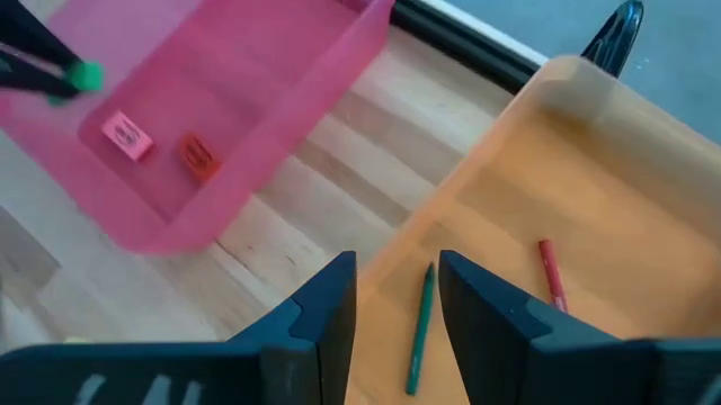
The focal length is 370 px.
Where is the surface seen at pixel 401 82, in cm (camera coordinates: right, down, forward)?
(2.8, -9.9, 30.0)

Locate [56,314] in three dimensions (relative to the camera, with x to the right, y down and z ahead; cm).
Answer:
(-23.8, 8.5, 27.8)

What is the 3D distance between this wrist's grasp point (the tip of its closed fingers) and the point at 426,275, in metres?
0.156

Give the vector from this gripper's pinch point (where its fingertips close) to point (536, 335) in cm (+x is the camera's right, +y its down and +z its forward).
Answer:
(1.8, 0.4, -4.8)

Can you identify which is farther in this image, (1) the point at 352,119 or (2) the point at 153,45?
(2) the point at 153,45

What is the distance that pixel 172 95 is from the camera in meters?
0.315

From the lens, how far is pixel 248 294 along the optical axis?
269mm

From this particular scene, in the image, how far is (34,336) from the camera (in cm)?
27.5

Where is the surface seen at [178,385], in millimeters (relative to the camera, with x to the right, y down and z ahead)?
(-19, 18, 36)

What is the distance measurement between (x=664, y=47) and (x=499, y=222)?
0.212 meters

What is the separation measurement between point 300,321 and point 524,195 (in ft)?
0.792

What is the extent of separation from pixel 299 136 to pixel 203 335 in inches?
6.43

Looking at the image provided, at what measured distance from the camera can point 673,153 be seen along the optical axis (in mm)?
228

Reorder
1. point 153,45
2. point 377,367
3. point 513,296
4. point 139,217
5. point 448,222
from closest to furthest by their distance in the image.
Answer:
point 513,296
point 377,367
point 448,222
point 139,217
point 153,45

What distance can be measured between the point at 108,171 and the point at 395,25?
0.271 metres

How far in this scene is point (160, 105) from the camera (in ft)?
1.030

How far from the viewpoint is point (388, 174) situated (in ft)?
0.924

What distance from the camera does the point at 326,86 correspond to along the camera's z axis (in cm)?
26.5

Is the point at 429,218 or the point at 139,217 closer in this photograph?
the point at 429,218

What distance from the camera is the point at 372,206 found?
10.90 inches

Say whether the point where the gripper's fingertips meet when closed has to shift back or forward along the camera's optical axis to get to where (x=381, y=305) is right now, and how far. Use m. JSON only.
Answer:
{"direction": "forward", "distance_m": 0.149}

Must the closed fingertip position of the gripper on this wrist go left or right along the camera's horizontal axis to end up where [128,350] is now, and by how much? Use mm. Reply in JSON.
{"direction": "left", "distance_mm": 33}

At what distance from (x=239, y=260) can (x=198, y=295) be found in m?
0.039

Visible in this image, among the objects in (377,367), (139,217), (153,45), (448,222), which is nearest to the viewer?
(377,367)

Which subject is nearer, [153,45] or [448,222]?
[448,222]

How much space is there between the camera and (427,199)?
25.3cm

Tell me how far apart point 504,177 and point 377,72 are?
13.3cm
